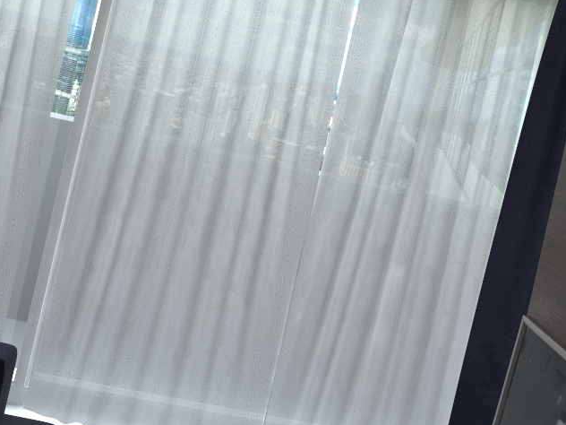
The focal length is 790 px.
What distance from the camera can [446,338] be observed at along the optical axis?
397cm

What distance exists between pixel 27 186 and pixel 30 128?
0.27 meters

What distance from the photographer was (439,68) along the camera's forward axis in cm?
372

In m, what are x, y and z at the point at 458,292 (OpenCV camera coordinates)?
(0.86, 0.39, 3.93)

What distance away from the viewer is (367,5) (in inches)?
145

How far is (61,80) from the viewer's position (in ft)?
12.6

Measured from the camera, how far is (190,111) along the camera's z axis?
3.72m

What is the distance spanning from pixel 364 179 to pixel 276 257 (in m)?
0.56

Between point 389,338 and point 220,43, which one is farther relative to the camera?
point 389,338

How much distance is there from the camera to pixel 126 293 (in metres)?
3.86

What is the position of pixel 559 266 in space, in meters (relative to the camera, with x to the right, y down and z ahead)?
(0.88, 0.17, 2.53)

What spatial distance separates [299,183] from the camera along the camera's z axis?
150 inches

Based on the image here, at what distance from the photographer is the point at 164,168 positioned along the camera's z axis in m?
3.74

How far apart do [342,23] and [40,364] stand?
2.13 meters

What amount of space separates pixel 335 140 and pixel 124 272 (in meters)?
1.18

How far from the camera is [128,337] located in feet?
12.8

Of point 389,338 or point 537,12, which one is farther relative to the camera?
point 389,338

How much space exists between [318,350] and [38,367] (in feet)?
4.31

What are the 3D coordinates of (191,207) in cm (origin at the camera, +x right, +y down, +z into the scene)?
(-43, -3, 381)

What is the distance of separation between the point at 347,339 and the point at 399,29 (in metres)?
1.53

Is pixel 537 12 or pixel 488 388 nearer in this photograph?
pixel 537 12
